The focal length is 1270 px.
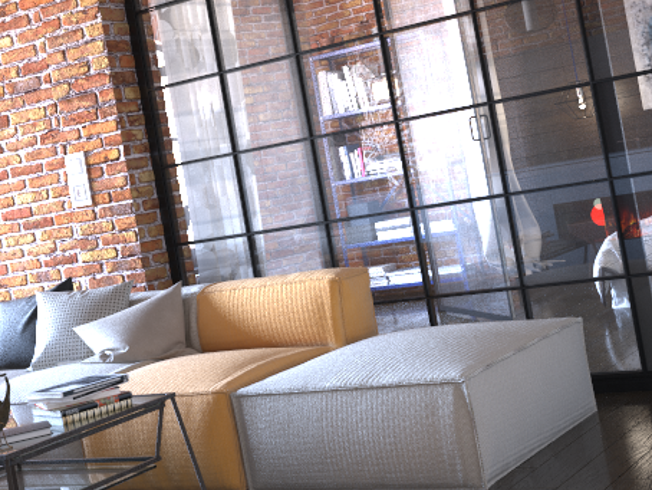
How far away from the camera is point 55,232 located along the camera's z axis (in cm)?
618

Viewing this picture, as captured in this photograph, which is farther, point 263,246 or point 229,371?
point 263,246

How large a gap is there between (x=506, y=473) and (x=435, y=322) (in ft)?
4.58

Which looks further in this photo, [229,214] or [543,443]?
[229,214]

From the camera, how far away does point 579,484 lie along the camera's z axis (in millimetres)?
3807

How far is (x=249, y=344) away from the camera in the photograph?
17.0 feet

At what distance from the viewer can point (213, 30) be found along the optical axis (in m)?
5.78

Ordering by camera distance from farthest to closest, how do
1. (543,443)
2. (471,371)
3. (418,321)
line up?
(418,321), (543,443), (471,371)

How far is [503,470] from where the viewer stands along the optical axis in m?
4.05

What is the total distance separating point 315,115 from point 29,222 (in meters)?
1.65

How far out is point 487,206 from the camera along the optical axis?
205 inches

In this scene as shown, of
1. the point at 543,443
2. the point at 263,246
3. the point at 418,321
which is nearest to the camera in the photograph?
the point at 543,443

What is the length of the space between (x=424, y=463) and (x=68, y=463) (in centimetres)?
121

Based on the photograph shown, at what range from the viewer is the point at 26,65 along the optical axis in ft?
20.1

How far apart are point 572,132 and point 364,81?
941 mm

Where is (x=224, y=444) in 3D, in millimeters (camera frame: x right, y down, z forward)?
(-345, 674, 4361)

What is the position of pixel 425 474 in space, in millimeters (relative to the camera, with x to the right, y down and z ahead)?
(303, 701, 3994)

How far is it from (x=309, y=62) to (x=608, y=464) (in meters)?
2.33

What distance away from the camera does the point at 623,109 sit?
4869 mm

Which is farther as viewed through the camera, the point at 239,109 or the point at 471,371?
the point at 239,109

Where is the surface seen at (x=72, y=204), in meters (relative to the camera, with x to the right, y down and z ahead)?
(-1.22, -0.19, 6.08)

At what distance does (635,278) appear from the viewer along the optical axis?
4.94 m

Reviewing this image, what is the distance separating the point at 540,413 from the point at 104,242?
2536 millimetres
